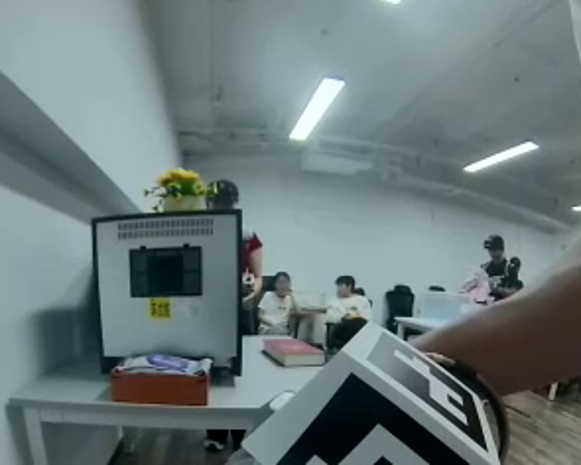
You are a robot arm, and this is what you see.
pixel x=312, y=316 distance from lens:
11.8 feet
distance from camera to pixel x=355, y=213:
14.7 feet
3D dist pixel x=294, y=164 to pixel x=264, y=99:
4.1 feet
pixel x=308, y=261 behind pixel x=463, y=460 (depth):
13.5 feet
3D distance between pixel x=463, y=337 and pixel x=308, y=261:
13.2 feet
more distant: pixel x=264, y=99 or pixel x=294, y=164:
pixel x=294, y=164
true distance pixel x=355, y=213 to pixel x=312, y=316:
5.4 feet
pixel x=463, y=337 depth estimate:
0.6 feet
